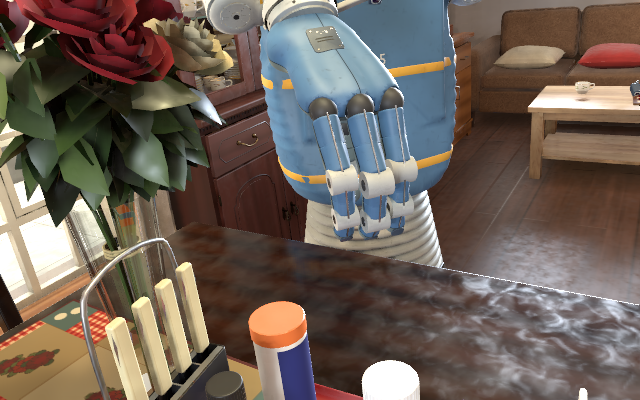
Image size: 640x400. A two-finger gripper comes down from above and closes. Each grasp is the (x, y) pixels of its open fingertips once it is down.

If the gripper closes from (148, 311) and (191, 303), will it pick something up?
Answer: Yes

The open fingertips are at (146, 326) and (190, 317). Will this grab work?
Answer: No

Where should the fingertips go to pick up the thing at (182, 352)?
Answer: [[150, 306], [188, 312]]

